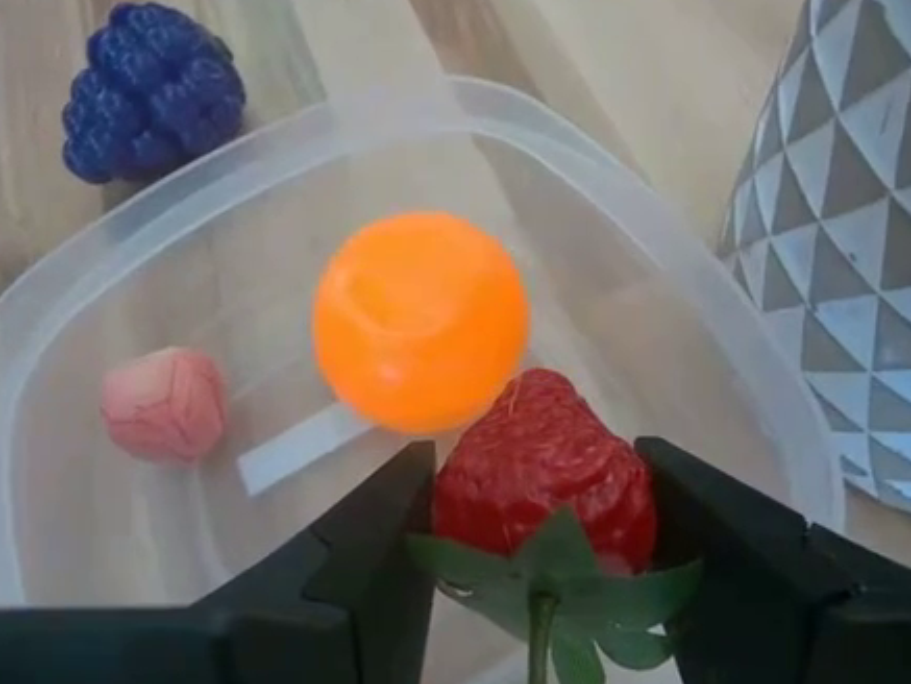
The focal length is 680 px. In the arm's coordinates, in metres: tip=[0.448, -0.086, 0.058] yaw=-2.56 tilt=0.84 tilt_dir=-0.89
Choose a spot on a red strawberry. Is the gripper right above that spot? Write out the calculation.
Red strawberry: at (545, 476)
Going straight down, the gripper lands at: (536, 463)
Error right in the image ≈ 0.002 m
Error up in the image ≈ -0.008 m
Image right, in the arm's axes = (cos(yaw), sin(yaw)) = (cos(-2.56), sin(-2.56)) = (-0.836, -0.549)
Image up, in the arm's axes = (-sin(yaw), cos(yaw)) = (0.549, -0.836)
Move = error right * image right + error up * image up = 0.002 * (-0.836, -0.549) + (-0.008) * (0.549, -0.836) = (-0.006, 0.006) m
Goal = tip + move = (0.448, -0.086) + (-0.006, 0.006) = (0.442, -0.080) m
Distance to move = sqrt((-0.006)^2 + 0.006^2) = 0.008 m
Lined up (within 0.02 m)? 0.008 < 0.02, so yes
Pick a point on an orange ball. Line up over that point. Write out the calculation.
Orange ball: at (420, 318)
Going straight down, the gripper lands at: (536, 463)
Error right in the image ≈ -0.024 m
Error up in the image ≈ 0.040 m
Image right, in the arm's axes = (cos(yaw), sin(yaw)) = (cos(-2.56), sin(-2.56)) = (-0.836, -0.549)
Image up, in the arm's axes = (-sin(yaw), cos(yaw)) = (0.549, -0.836)
Move = error right * image right + error up * image up = -0.024 * (-0.836, -0.549) + 0.040 * (0.549, -0.836) = (0.042, -0.020) m
Goal = tip + move = (0.448, -0.086) + (0.042, -0.020) = (0.490, -0.106) m
Distance to move = sqrt(0.042^2 + (-0.020)^2) = 0.047 m
Lined up before the move (within 0.02 m)? 0.047 >= 0.02, so no
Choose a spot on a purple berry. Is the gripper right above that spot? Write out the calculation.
Purple berry: at (151, 94)
Going straight down, the gripper lands at: (536, 463)
Error right in the image ≈ -0.116 m
Error up in the image ≈ 0.133 m
Image right, in the arm's axes = (cos(yaw), sin(yaw)) = (cos(-2.56), sin(-2.56)) = (-0.836, -0.549)
Image up, in the arm's axes = (-sin(yaw), cos(yaw)) = (0.549, -0.836)
Move = error right * image right + error up * image up = -0.116 * (-0.836, -0.549) + 0.133 * (0.549, -0.836) = (0.170, -0.048) m
Goal = tip + move = (0.448, -0.086) + (0.170, -0.048) = (0.618, -0.134) m
Distance to move = sqrt(0.170^2 + (-0.048)^2) = 0.177 m
Lined up (within 0.02 m)? 0.177 >= 0.02, so no
